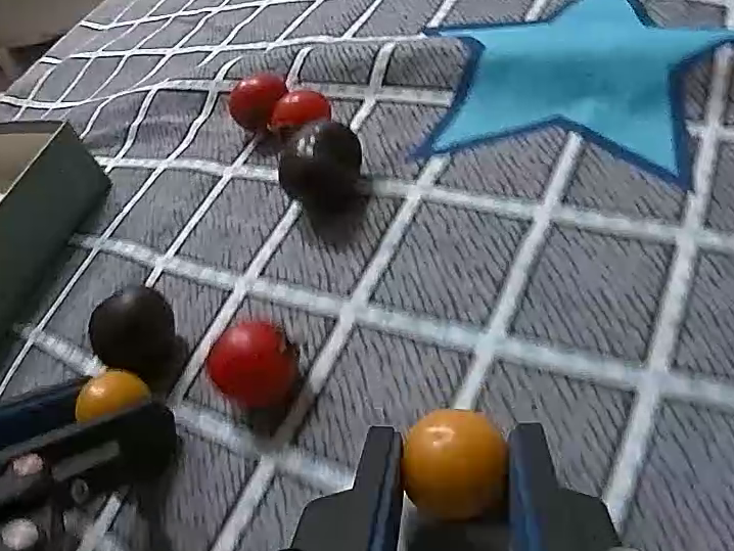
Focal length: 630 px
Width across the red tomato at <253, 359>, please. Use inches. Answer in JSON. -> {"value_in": 0.9}
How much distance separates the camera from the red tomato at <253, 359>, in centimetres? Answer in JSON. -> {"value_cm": 14.2}
